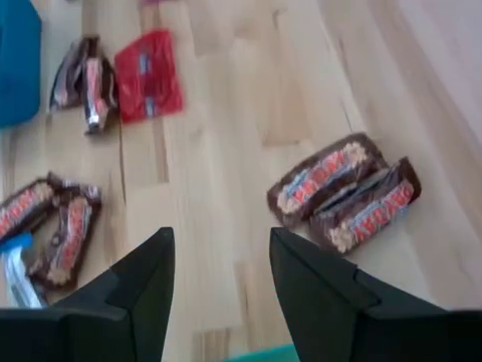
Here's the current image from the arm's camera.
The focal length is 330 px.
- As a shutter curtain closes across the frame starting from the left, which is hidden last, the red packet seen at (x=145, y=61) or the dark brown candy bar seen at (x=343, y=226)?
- the dark brown candy bar
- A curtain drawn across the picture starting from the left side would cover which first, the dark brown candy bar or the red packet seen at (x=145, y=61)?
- the red packet
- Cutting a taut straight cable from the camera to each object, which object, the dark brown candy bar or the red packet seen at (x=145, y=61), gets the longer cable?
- the red packet
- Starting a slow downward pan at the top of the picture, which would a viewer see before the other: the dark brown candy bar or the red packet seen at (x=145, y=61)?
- the red packet
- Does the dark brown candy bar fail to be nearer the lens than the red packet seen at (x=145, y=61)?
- no
